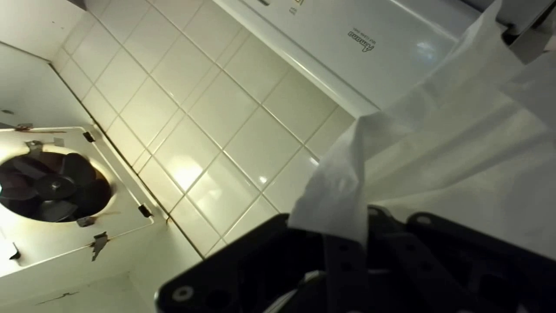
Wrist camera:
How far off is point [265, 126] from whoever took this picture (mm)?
565mm
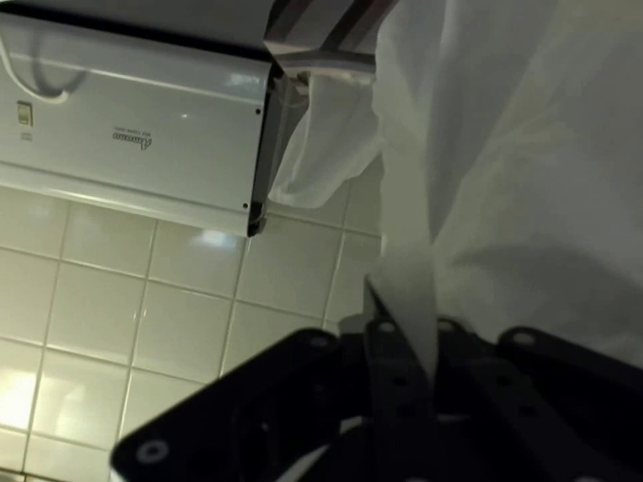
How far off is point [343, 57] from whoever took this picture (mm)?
263mm
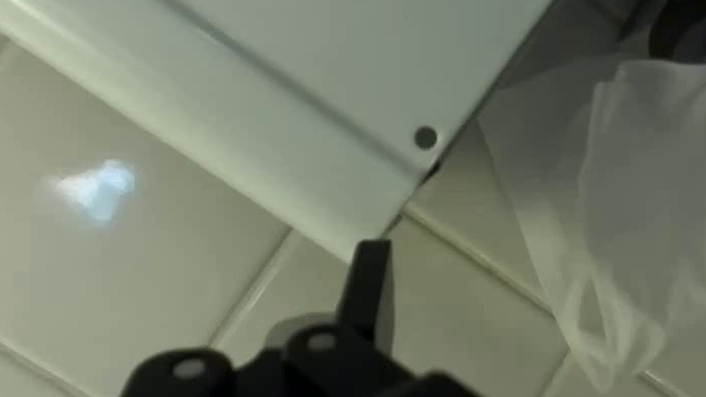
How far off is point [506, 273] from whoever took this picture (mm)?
272mm
